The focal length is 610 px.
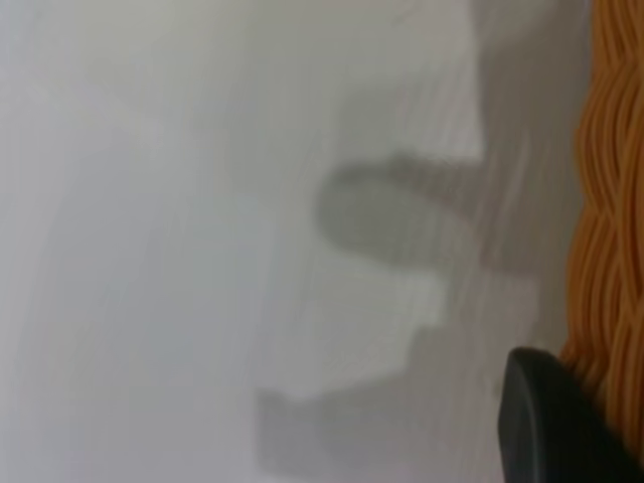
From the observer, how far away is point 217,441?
200 mm

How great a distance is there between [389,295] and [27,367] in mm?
125

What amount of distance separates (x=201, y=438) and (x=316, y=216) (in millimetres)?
82

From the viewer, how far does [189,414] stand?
0.657 feet

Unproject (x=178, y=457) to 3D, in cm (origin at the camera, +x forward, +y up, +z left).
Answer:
(20.3, -6.8, 4.9)

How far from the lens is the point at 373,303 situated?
18.3 centimetres

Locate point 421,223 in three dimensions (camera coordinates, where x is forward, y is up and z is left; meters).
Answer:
(0.178, 0.007, -0.027)

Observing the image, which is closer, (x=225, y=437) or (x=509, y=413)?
(x=509, y=413)

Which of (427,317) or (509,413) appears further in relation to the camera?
(427,317)

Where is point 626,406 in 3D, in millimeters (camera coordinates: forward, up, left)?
(101, -25, -48)

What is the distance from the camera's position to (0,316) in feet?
0.69

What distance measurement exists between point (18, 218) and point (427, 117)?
0.14m

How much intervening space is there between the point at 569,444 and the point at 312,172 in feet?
0.37

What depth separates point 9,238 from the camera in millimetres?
205

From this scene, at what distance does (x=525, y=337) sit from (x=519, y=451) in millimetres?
66

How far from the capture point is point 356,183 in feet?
0.59

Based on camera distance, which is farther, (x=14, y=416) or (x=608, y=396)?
(x=14, y=416)

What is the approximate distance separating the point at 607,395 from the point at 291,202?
4.18 inches

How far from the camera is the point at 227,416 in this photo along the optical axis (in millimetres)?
198

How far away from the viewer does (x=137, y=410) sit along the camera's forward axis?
0.20m

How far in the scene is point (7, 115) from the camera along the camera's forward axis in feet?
0.66
